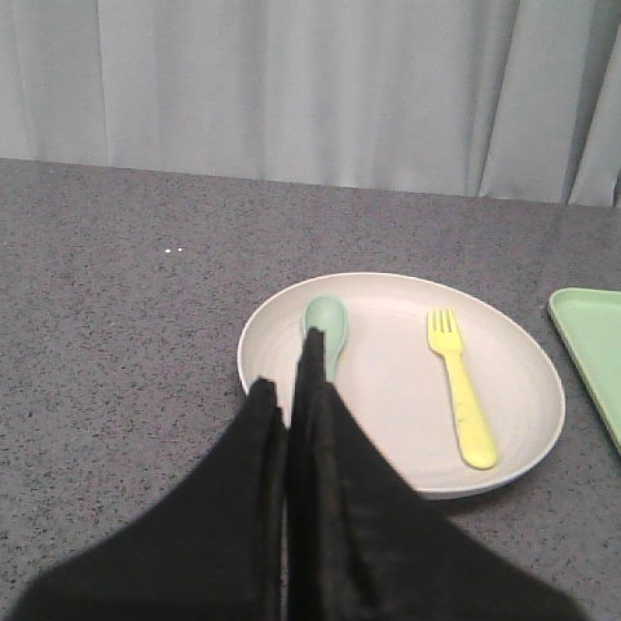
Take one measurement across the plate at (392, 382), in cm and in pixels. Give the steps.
Real span ≈ 22.5 cm
Opposite edges: (267, 300), (549, 449)
Span in the image = √((549 − 267)² + (449 − 300)²) = 319 px
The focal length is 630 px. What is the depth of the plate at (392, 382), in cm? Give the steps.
Distance from the camera = focal length × real span / span in the image = 630 × 22.5 / 319 = 44.4 cm
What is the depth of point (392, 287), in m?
0.543
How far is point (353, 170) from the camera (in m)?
0.758
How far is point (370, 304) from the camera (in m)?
0.538
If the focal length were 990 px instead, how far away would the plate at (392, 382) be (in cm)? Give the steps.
Distance from the camera = focal length × real span / span in the image = 990 × 22.5 / 319 = 69.8 cm
